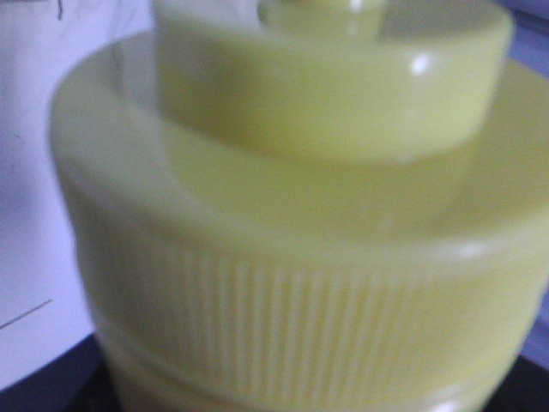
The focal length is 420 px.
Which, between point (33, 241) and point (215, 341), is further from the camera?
point (33, 241)

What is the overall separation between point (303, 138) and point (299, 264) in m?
0.083

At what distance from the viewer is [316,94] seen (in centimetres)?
16.5

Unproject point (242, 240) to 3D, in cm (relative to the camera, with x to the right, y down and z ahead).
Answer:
(-0.7, 1.1, 10.2)

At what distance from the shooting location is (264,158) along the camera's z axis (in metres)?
0.158

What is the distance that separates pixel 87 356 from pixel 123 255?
60 millimetres

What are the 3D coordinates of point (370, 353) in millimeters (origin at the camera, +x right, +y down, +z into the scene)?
(18, 28, 77)

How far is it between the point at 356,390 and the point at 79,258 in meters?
0.112

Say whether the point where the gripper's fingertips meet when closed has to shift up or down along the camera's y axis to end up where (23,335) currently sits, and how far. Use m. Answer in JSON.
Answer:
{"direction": "down", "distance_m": 0.068}

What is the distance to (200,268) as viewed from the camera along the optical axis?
97 millimetres

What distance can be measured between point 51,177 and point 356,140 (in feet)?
0.618

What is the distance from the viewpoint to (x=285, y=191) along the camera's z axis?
0.134 metres

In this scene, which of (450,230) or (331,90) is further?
(331,90)

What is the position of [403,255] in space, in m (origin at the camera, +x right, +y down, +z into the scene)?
(0.034, 0.015, 0.108)

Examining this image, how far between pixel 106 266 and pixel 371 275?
79mm

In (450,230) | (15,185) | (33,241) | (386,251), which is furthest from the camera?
(33,241)

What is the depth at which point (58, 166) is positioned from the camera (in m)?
0.173

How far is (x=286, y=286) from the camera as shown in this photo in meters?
0.088

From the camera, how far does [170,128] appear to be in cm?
16.3

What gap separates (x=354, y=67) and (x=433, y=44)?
0.043 metres

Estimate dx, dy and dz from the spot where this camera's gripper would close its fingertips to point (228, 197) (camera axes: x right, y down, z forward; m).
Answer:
(-0.016, -0.031, 0.008)

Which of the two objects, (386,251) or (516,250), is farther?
(516,250)

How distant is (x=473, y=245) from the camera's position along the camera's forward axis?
12.8cm

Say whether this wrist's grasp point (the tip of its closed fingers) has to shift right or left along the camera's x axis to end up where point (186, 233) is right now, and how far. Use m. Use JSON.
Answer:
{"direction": "left", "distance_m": 0.025}

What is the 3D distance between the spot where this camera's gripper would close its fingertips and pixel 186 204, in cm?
4.0

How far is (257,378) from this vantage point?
80 mm

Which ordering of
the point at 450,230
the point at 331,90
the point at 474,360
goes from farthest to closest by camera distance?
the point at 331,90 > the point at 450,230 > the point at 474,360
